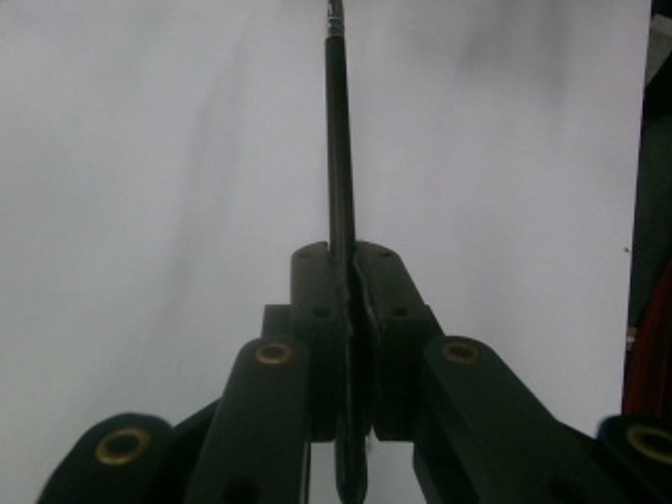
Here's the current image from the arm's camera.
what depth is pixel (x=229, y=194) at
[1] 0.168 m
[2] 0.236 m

[1]

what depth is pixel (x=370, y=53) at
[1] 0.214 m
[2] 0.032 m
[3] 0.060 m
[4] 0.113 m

[1]

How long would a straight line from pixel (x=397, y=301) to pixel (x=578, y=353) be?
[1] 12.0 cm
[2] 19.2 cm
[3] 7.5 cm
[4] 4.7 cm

[1]

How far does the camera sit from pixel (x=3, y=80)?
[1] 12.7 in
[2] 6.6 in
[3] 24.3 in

[2]

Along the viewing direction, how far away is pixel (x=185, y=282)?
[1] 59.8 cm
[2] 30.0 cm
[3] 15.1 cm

[3]

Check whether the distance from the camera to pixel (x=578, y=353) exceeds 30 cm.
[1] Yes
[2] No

[2]

